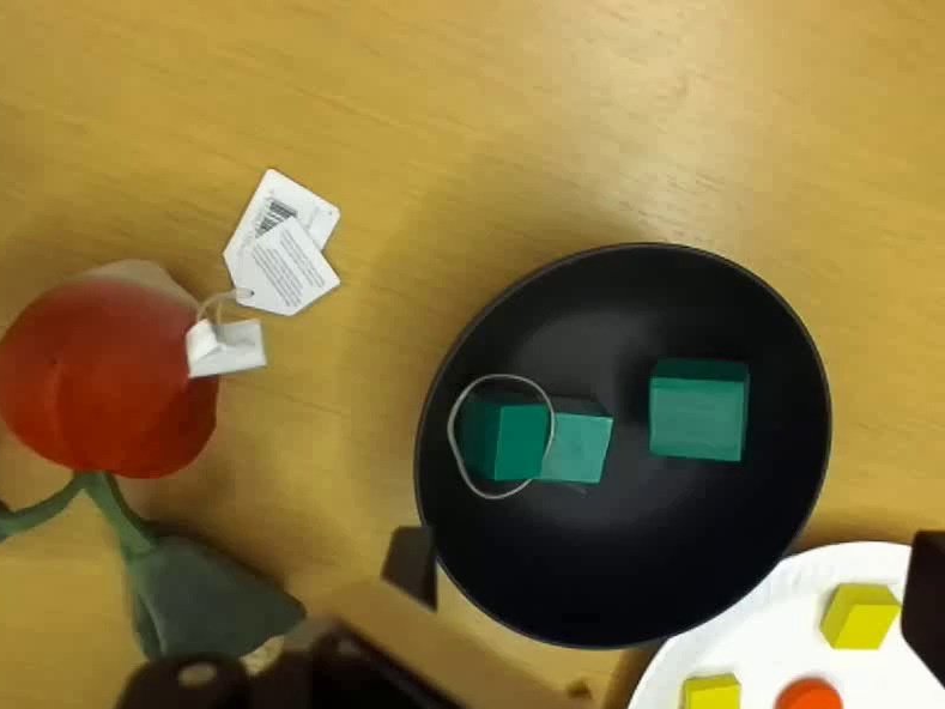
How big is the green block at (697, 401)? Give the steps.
Physical size: about 4.3 cm
Opposite edges: (694, 458), (701, 359)
Size in the image = sqrt((701 - 694)^2 + (458 - 359)^2) = 99 px
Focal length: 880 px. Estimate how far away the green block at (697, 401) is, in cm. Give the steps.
Depth = focal length * physical size / size in the image = 880 * 4.3 / 99 = 38.2 cm
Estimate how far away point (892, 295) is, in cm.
40.9
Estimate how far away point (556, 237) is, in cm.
37.6
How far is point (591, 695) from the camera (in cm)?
45.6
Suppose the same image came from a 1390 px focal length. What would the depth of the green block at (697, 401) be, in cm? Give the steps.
Depth = focal length * physical size / size in the image = 1390 * 4.3 / 99 = 60.4 cm
